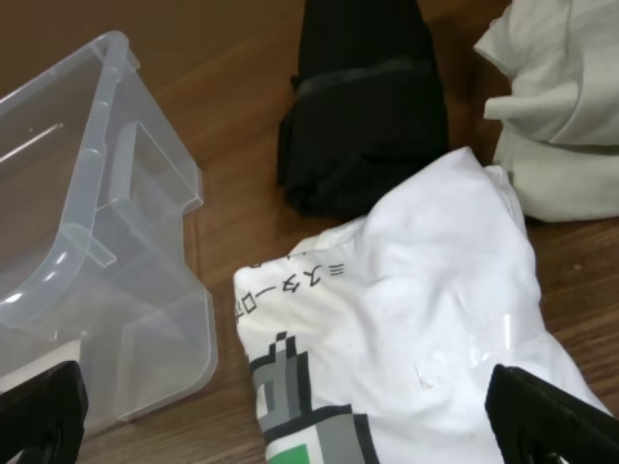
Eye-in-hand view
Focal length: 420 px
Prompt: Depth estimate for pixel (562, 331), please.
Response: The depth is 20.0 centimetres.

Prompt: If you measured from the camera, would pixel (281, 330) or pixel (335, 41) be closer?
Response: Pixel (281, 330) is nearer.

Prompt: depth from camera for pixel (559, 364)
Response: 16.6 centimetres from the camera.

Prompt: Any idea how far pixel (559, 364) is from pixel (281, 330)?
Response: Approximately 13.1 centimetres.

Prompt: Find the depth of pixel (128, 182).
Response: Estimated at 24.6 centimetres.

